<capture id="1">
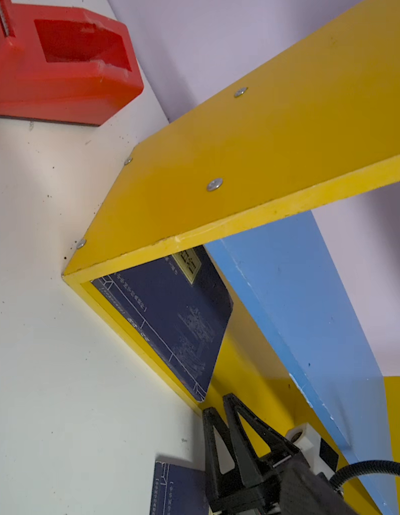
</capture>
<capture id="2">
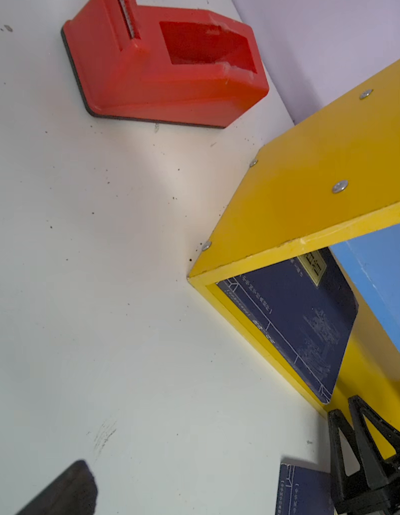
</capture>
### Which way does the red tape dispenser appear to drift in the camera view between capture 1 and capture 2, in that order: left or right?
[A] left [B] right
B

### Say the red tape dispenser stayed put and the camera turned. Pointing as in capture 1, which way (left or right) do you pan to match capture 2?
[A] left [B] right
A

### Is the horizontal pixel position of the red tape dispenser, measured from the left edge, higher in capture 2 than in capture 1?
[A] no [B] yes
B

